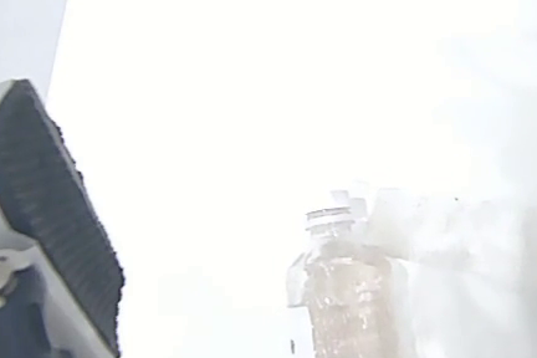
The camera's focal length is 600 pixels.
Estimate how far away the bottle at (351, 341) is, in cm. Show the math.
Physical size: about 5.9 cm
Edges: (312, 346), (403, 335)
Apparent size = sqrt((403 - 312)^2 + (346 - 335)^2) = 92 px
Depth = focal length * physical size / apparent size = 600 * 5.9 / 92 = 38.5 cm
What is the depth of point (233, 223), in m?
0.412
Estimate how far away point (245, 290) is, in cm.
40.1
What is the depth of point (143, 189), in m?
0.428
